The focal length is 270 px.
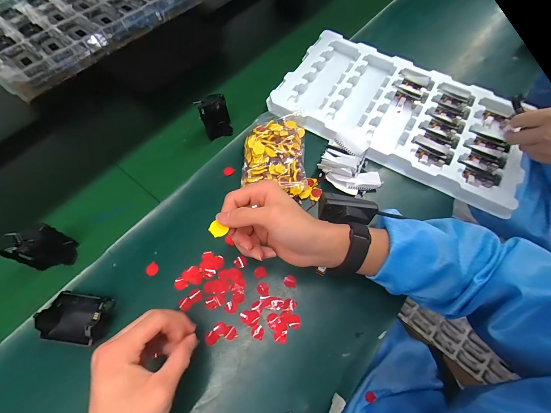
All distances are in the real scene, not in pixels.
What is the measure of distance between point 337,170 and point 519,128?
1.127 feet

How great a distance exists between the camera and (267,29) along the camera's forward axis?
77.0 cm

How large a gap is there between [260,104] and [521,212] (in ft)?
2.193

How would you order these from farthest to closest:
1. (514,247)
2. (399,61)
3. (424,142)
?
(399,61), (424,142), (514,247)

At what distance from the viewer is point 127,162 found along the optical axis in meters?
0.474

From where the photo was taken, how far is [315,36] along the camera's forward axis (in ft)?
1.928

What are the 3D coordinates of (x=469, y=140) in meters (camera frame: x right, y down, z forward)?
(0.340, -0.116, 0.466)

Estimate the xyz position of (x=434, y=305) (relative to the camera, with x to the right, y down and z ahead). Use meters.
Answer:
(0.206, 0.129, 0.345)

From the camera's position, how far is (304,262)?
0.304m

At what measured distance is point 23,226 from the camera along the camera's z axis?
1.442 feet

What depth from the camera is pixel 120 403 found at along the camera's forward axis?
0.214m

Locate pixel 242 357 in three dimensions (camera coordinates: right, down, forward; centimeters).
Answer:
(-4.1, 18.6, 32.8)

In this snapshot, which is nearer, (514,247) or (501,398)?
(501,398)

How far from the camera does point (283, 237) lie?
0.900 feet

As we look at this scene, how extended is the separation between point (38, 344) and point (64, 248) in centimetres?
12.5

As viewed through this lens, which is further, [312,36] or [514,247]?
[312,36]

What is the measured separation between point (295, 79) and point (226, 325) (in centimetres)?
44.3

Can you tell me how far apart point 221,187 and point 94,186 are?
7.94 inches

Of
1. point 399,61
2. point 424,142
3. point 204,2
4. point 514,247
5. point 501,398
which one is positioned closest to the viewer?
point 501,398

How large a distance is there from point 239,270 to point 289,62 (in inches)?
16.98

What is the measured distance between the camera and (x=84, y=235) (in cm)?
40.0

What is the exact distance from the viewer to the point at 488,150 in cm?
44.6

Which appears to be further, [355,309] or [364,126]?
[364,126]
